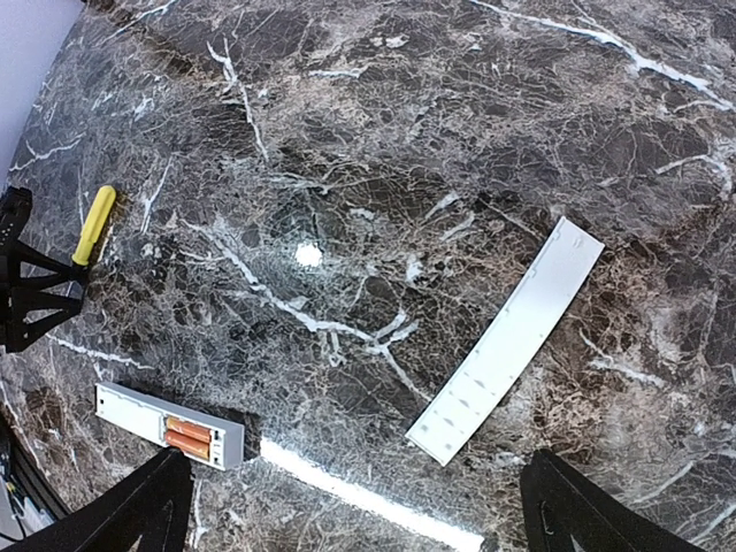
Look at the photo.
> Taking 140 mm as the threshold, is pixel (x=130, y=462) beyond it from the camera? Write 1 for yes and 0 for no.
1
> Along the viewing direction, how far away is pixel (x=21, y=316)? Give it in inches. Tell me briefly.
The distance from the camera to pixel (x=21, y=316) is 9.9 in.
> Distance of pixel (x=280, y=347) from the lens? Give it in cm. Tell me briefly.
Looking through the camera, pixel (x=280, y=347) is about 24.6 cm away.
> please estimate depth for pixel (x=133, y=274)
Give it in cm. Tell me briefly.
The z-distance from the camera to pixel (x=133, y=274) is 30.5 cm.
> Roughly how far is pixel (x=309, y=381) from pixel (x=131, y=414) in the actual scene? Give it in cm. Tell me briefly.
The actual distance between pixel (x=309, y=381) and pixel (x=131, y=414) is close to 15.3 cm.
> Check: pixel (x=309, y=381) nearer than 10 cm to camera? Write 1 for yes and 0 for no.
0
